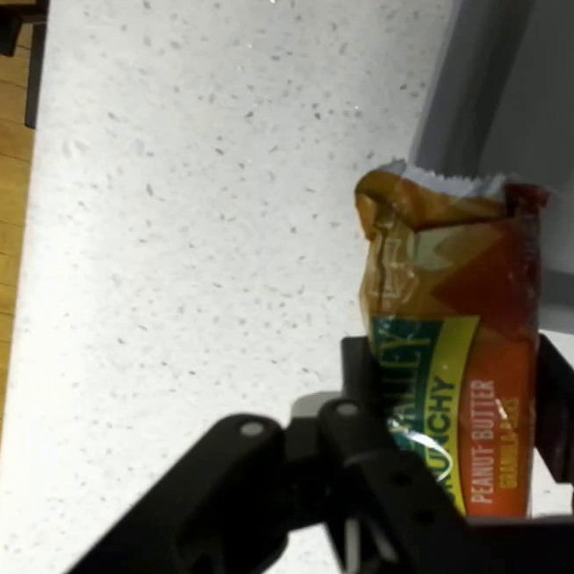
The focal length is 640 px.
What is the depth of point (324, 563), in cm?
31.9
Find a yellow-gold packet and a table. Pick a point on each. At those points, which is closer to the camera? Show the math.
Yellow-gold packet: at (437, 350), depth ≈ 14.5 cm
Table: at (183, 262), depth ≈ 24.3 cm
Comparison: 14.5 < 24.3
Closer to the camera: yellow-gold packet
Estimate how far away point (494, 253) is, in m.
0.14
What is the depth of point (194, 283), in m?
0.25
